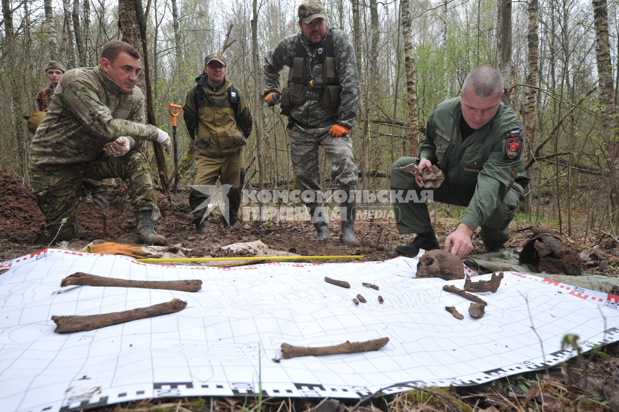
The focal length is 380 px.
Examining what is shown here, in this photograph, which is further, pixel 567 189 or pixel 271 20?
pixel 271 20

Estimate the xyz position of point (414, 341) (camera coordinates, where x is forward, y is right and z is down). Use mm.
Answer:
(1519, 421, 544)

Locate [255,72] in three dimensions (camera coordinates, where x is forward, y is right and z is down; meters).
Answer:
(5.58, -0.80, -1.98)

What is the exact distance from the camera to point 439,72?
38.7 feet

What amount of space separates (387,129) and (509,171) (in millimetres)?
8425

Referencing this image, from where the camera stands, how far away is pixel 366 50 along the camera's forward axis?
263 inches

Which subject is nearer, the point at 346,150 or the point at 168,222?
the point at 346,150

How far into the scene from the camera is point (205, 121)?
457 cm

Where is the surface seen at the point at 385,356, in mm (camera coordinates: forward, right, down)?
(1393, 281, 557)

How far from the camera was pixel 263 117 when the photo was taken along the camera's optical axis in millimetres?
7195

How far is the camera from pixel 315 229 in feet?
16.6

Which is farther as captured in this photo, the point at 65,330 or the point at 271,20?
the point at 271,20

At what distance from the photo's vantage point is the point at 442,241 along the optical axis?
382 centimetres

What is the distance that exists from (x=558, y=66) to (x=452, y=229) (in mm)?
4588

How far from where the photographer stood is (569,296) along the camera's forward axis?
6.50ft

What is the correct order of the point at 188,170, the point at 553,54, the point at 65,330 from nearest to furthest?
the point at 65,330
the point at 553,54
the point at 188,170

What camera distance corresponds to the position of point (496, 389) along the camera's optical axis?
51.5 inches

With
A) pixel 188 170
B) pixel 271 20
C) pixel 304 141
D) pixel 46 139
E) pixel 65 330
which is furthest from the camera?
pixel 271 20

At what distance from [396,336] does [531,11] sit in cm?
868

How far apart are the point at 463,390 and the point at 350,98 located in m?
3.12

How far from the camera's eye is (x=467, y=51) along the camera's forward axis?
432 inches

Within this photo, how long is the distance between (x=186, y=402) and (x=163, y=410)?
0.06 m

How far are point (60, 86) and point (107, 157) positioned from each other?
2.38 feet
